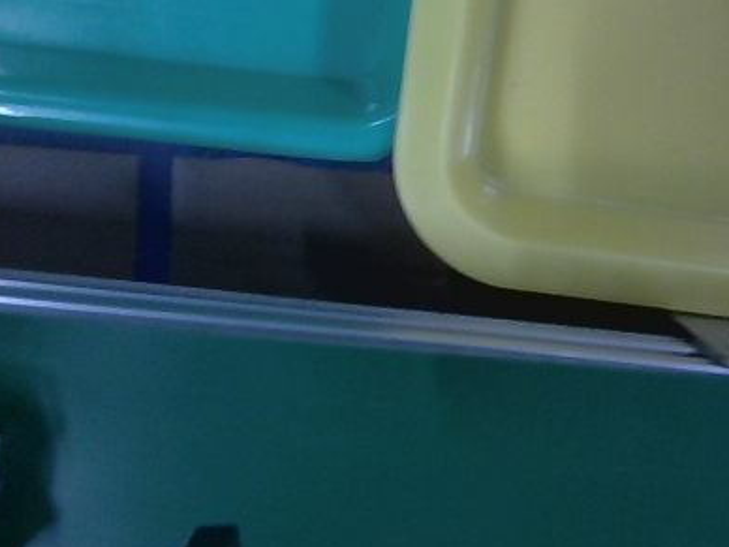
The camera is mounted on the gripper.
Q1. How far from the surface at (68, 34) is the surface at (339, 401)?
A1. Estimated: 136 mm.

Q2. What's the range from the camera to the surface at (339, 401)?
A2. 207 mm from the camera.

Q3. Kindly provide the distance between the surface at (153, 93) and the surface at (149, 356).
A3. Roughly 77 mm in a straight line.

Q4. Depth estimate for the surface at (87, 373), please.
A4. I'd say 207 mm.

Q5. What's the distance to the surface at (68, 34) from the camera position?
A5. It's 256 mm away.

